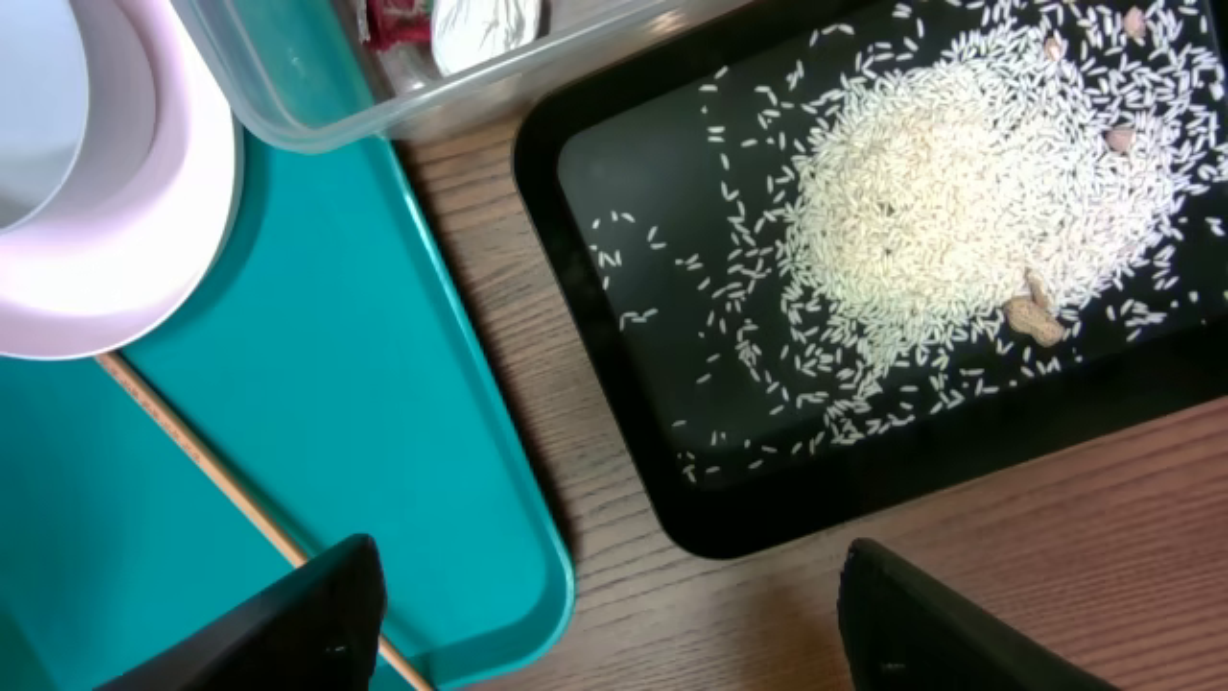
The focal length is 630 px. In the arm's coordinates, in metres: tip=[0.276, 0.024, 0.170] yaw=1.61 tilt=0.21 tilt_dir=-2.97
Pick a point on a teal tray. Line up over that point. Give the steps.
Teal tray: at (313, 361)
Spot straight below the gripper: (622, 333)
Error right in the image ≈ -0.138 m
Error up in the image ≈ -0.015 m
Image right, in the arm's axes = (cos(yaw), sin(yaw)) = (cos(1.61), sin(1.61)) = (-0.039, 0.999)
Image up, in the arm's axes = (-sin(yaw), cos(yaw)) = (-0.999, -0.039)
Move = error right · image right + error up · image up = -0.138 · (-0.039, 0.999) + (-0.015) · (-0.999, -0.039) = (0.020, -0.137) m
Target = tip + move = (0.276, 0.024) + (0.020, -0.137) = (0.296, -0.113) m
Length of the move = √(0.020² + (-0.137)²) = 0.138 m
Already lined up (within 0.02 m)? 0.138 ≥ 0.02, so no
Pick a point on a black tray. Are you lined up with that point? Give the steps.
Black tray: at (607, 142)
Spot straight below the gripper: (622, 333)
Error right in the image ≈ -0.007 m
Error up in the image ≈ 0.078 m
Image right, in the arm's axes = (cos(yaw), sin(yaw)) = (cos(1.61), sin(1.61)) = (-0.039, 0.999)
Image up, in the arm's axes = (-sin(yaw), cos(yaw)) = (-0.999, -0.039)
Move = error right · image right + error up · image up = -0.007 · (-0.039, 0.999) + 0.078 · (-0.999, -0.039) = (-0.078, -0.010) m
Target = tip + move = (0.276, 0.024) + (-0.078, -0.010) = (0.198, 0.014) m
Length of the move = √((-0.078)² + (-0.010)²) = 0.079 m
Lined up (within 0.02 m)? 0.079 ≥ 0.02, so no
